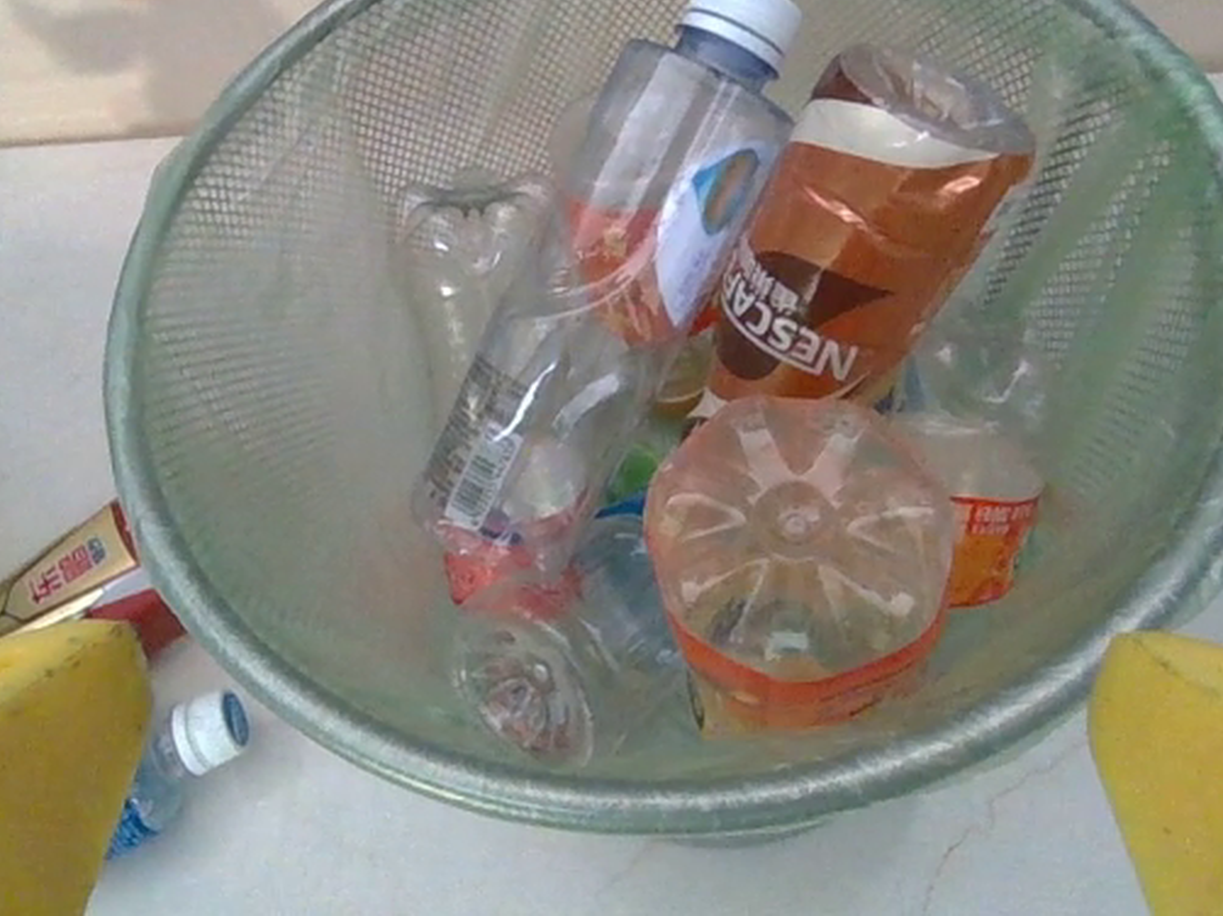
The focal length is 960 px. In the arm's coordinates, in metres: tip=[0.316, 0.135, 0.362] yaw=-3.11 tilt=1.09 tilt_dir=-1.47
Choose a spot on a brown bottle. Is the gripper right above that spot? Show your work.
Brown bottle: pixel (897, 166)
Spot straight below the gripper: (674, 801)
Gap right in the image ≈ 0.057 m
Gap up in the image ≈ 0.137 m
Image right, in the arm's axes = (cos(yaw), sin(yaw)) = (cos(-3.11), sin(-3.11)) = (-1.000, -0.032)
Image up, in the arm's axes = (-sin(yaw), cos(yaw)) = (0.032, -1.000)
Move = gap right · image right + gap up · image up = 0.057 · (-1.000, -0.032) + 0.137 · (0.032, -1.000) = (-0.053, -0.139) m
Goal = tip + move = (0.316, 0.135) + (-0.053, -0.139) = (0.263, -0.004) m
Length of the move = √((-0.053)² + (-0.139)²) = 0.149 m
Lined up (within 0.02 m)? 0.149 ≥ 0.02, so no
